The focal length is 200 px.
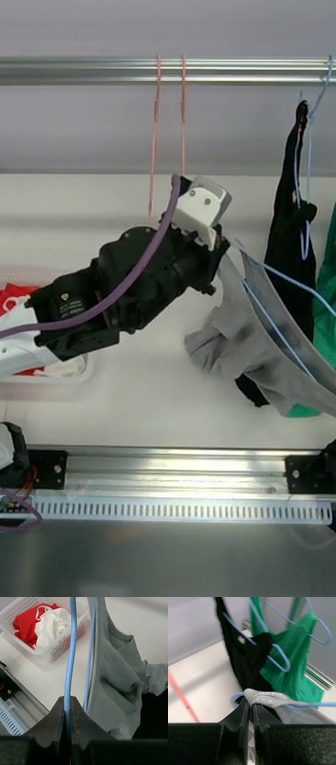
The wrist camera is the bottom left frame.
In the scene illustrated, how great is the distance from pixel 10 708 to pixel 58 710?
0.58 meters

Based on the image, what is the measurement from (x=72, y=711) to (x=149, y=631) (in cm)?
64.2

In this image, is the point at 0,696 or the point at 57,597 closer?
the point at 0,696

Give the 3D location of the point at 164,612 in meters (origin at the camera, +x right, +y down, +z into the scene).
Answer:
(0.285, -0.243, 0.711)

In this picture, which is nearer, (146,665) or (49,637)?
(146,665)

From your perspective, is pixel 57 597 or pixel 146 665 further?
pixel 57 597

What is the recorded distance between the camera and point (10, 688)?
667 mm

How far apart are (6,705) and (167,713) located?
48.6 centimetres

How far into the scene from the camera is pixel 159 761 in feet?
0.10

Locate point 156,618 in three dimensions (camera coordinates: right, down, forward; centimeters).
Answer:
(25.4, -21.8, 70.3)

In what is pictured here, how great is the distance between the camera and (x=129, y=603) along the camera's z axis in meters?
0.78

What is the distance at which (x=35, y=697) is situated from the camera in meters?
0.64

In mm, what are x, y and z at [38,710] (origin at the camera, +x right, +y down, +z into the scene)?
(-141, 91, 608)

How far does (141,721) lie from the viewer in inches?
19.90

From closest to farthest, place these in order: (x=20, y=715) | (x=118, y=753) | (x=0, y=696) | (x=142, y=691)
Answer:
1. (x=118, y=753)
2. (x=142, y=691)
3. (x=20, y=715)
4. (x=0, y=696)

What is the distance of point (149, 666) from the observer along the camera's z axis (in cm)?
53.2

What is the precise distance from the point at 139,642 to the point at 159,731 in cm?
30.8

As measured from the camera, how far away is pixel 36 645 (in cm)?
68.3

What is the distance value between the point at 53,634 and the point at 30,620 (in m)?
0.12

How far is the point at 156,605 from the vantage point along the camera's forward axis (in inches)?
29.04

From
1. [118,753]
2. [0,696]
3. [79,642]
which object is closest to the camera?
[118,753]

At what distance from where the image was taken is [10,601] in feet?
2.89

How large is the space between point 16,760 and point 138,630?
28.28 inches
